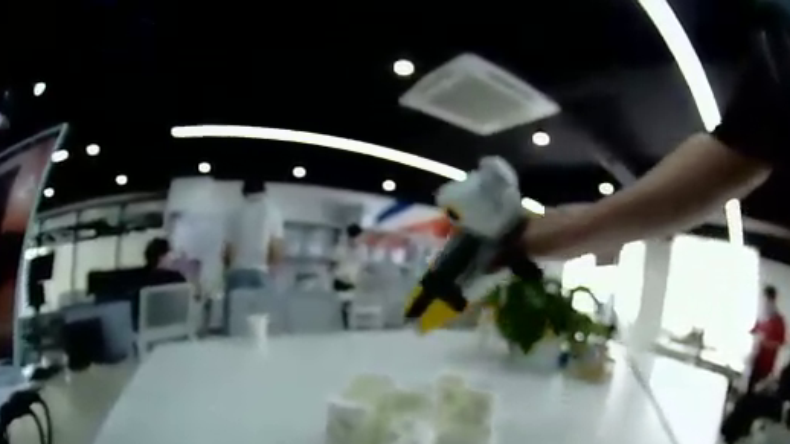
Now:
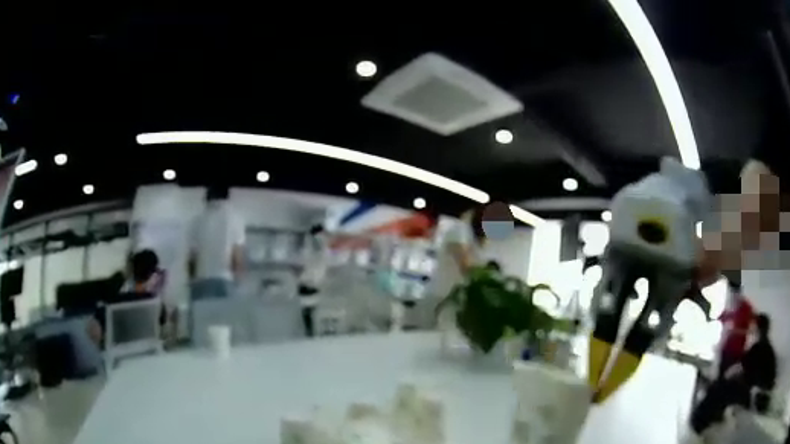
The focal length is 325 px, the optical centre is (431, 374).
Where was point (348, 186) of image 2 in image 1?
[385, 184]
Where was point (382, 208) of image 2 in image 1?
[418, 207]
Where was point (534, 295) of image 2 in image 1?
[574, 297]
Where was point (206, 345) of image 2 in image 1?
[243, 333]
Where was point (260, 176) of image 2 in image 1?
[296, 171]
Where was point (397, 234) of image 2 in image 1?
[433, 233]
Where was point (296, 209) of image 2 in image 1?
[332, 206]
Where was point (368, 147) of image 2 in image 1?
[405, 145]
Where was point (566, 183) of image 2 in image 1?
[602, 187]
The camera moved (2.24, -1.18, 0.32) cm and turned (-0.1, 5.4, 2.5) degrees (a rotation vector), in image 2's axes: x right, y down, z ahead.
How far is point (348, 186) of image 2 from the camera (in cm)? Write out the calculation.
Same point in image 1: (385, 184)
Lens distortion: too large to triangulate
Estimated depth ≈ 472.1 cm
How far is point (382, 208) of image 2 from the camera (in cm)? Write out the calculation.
Same point in image 1: (418, 207)
Lens distortion: too large to triangulate
Estimated depth ≈ 515.6 cm
